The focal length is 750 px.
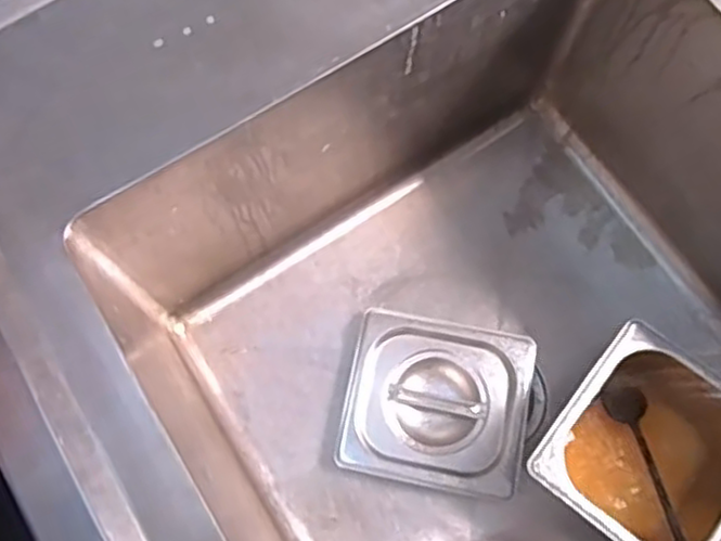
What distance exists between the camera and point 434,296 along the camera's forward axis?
0.83 m

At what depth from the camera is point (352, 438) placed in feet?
2.51

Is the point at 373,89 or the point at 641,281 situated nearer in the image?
the point at 373,89

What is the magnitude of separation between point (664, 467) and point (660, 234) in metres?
0.25

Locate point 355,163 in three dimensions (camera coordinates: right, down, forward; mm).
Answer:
(-6, -110, 763)

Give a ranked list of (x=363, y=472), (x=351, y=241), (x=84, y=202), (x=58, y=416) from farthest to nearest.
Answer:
(x=351, y=241) > (x=363, y=472) > (x=84, y=202) > (x=58, y=416)

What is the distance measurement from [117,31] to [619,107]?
50.8cm

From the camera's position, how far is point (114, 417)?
477 mm

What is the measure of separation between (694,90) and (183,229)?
1.514ft

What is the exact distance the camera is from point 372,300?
0.83 m

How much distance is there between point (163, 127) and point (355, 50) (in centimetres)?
15.5

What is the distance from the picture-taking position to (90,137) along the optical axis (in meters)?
0.55

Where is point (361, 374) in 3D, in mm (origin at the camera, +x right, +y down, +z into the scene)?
(1, 109, 789)

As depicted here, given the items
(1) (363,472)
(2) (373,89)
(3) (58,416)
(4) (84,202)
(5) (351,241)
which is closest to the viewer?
(3) (58,416)

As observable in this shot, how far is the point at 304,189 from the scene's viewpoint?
0.74 m

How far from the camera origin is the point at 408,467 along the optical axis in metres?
0.76

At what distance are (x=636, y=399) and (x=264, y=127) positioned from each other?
46.4 centimetres

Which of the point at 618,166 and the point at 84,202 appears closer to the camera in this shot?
the point at 84,202

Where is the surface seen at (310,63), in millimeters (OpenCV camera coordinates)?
(-37, -156, 556)

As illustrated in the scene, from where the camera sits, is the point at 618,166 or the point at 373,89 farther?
the point at 618,166

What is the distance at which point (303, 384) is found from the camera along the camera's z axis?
79.9 centimetres

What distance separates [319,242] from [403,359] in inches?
6.28

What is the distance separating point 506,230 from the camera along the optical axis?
33.78 inches
